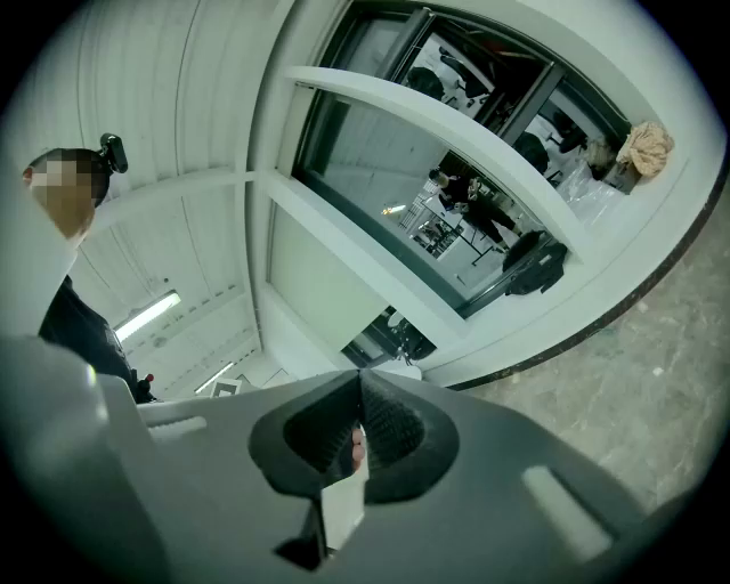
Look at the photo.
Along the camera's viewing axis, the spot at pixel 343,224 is 45 inches out.
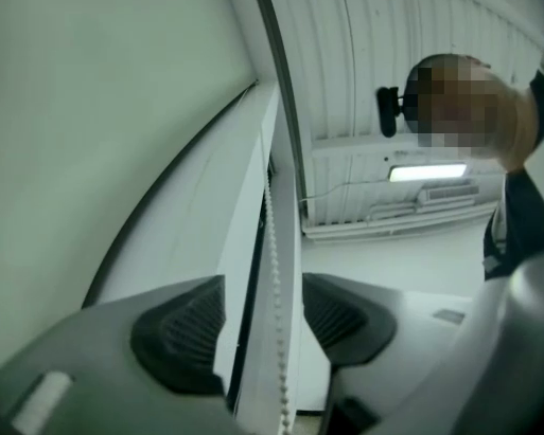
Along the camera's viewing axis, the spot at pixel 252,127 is 14 inches out.
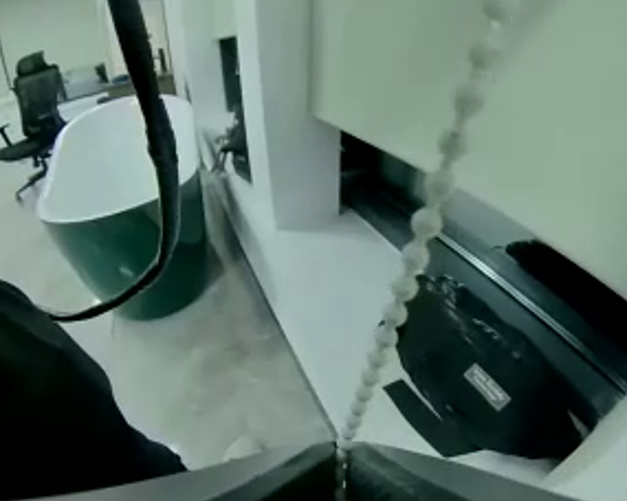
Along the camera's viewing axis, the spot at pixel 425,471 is 3 inches out.
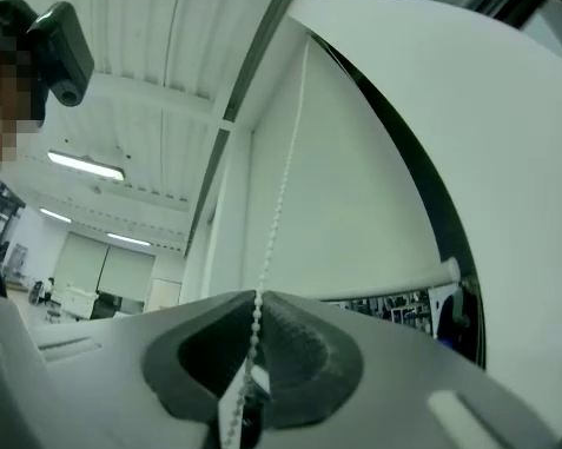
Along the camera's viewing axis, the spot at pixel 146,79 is 35 inches out.
